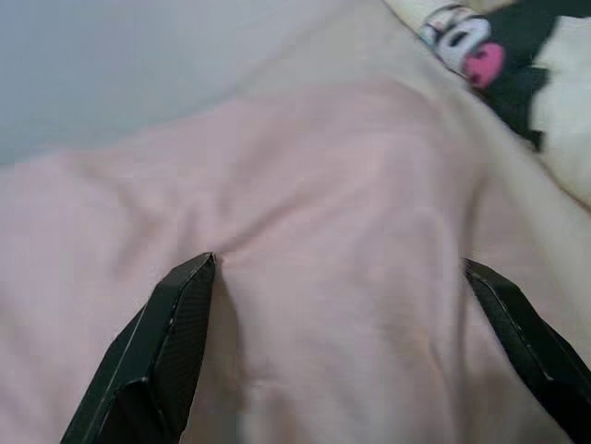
- what depth is the spot at (113, 385) at
Report lengths in cm. Just the number.
= 6.6
- Which one is farther, camera-wise: the spot at (553, 415) or the spot at (345, 220)?
= spot at (345, 220)
- What's the camera's distance to the spot at (433, 423), in cm? Just the number.
= 8.4
- distance from camera to the spot at (482, 349), in cm? Just the number.
= 9.3
- How far away from the viewer does the spot at (350, 265) sit, in cm? Just the number.
= 10.3
- So is the spot at (223, 160) further from the camera than 9.4 cm, would you say? (Y/N)
= Y
